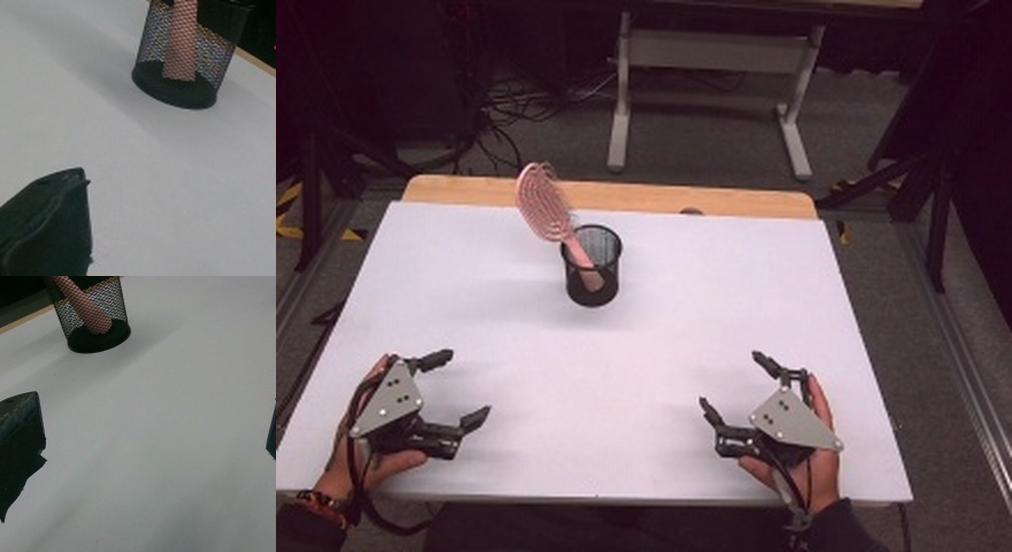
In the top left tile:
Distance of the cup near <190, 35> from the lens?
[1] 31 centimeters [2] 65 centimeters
1
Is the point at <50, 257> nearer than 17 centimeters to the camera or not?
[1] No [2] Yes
2
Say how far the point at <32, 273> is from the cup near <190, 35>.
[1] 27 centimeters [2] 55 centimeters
1
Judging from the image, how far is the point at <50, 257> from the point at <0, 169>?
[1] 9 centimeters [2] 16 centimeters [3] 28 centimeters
2
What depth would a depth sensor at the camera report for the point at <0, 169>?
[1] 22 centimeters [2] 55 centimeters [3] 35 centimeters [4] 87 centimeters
1
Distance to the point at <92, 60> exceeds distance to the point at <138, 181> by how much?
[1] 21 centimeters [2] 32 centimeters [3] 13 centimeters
3
